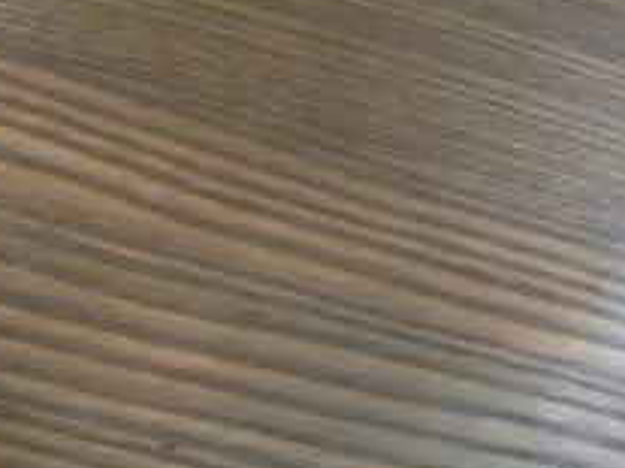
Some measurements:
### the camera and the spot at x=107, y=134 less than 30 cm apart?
Yes.

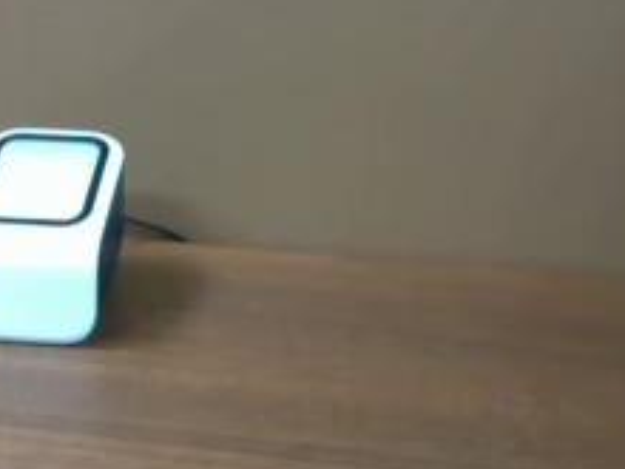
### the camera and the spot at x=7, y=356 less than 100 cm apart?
Yes.

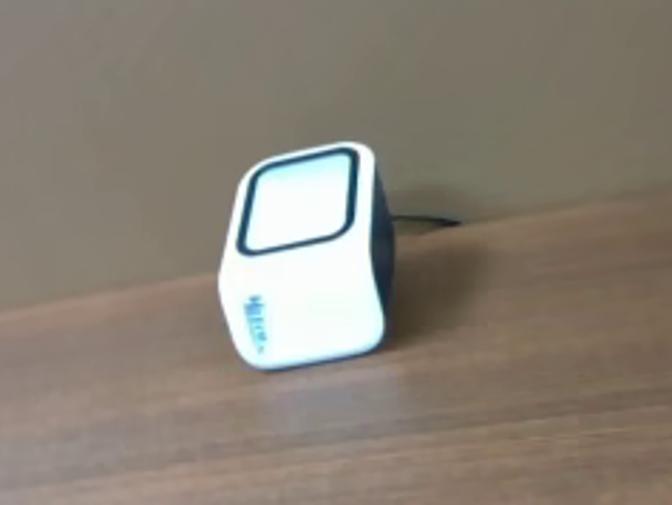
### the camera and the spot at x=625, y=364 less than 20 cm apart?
No.

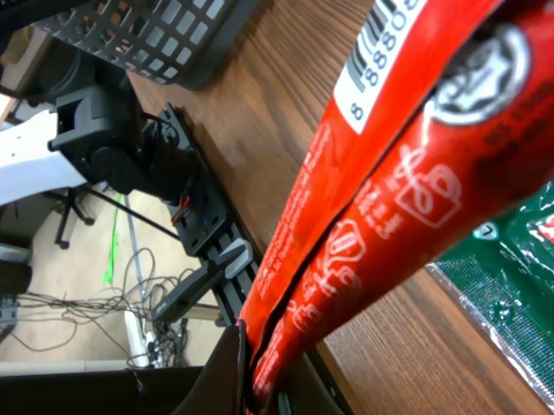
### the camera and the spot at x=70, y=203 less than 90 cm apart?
No.

